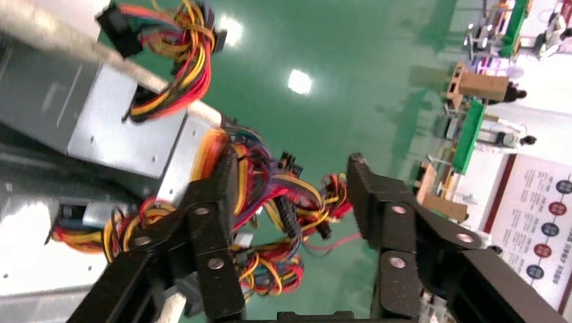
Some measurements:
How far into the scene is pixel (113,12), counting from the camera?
0.8 feet

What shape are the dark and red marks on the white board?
They are round.

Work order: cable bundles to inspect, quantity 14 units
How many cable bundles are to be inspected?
The work order lists 14 units.

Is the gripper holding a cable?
No, its jaws are open.

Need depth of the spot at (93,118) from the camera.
0.7 feet

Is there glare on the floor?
Yes, a bright light reflects off the shiny green floor.

